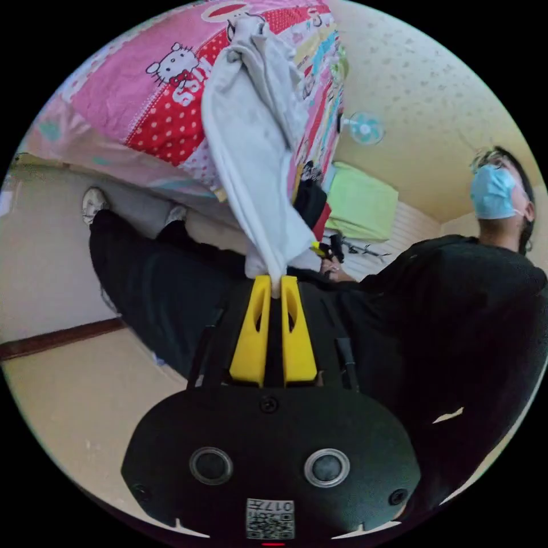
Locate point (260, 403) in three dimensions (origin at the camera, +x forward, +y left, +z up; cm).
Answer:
(4.7, 0.6, -4.4)

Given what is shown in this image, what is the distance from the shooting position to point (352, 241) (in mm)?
2566

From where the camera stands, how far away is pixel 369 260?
2479 millimetres

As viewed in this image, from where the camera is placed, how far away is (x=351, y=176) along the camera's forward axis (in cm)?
209.4

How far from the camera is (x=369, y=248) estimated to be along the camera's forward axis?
252.3 centimetres

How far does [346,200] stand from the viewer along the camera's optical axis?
219.0 centimetres

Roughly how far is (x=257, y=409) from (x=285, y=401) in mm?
10

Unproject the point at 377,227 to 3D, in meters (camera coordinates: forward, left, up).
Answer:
(2.277, -1.672, 0.880)

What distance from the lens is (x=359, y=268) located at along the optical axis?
2.525 metres

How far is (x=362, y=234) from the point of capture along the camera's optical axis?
7.968ft

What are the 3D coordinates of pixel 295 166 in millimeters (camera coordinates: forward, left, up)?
(628, -86, 524)

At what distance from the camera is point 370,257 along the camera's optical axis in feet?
8.111

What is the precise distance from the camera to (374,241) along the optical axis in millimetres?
2488
